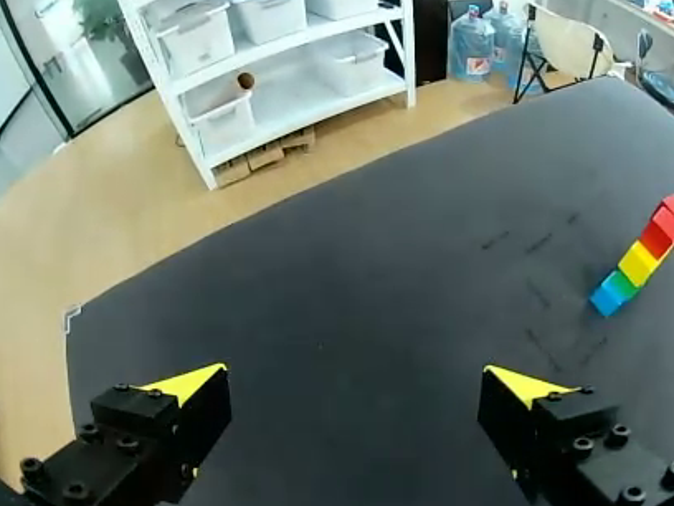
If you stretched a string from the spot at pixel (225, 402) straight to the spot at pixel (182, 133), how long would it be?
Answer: approx. 145.2 cm
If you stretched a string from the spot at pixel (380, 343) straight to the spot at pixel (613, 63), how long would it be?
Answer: approx. 167.6 cm
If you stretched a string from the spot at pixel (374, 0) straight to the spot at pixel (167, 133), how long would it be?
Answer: approx. 149.5 cm
